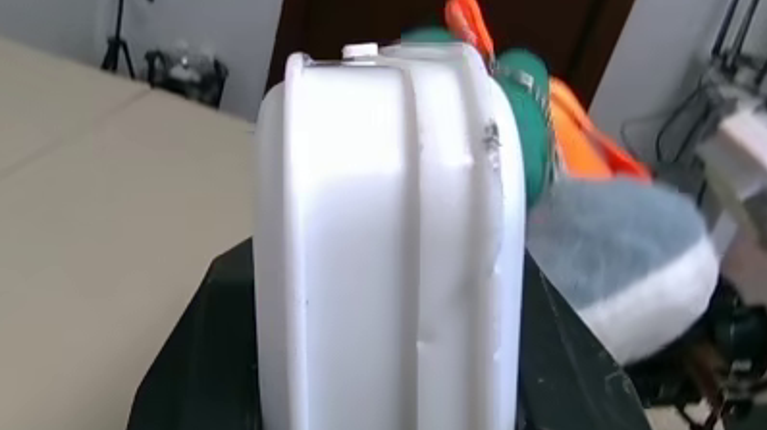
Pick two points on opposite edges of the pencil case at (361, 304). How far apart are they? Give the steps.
Real span ≈ 2.7 cm
Endpoints: (257, 304), (521, 304)
Apparent span = 521 - 257 = 264 px
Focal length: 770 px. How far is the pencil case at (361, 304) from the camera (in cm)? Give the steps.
Distance = focal length · real span / apparent span = 770 · 2.7 / 264 = 7.9 cm
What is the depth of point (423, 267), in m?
0.08
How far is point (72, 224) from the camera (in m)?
0.57
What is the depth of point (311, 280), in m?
0.08
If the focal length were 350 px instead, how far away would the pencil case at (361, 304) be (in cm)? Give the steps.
Distance = focal length · real span / apparent span = 350 · 2.7 / 264 = 3.6 cm
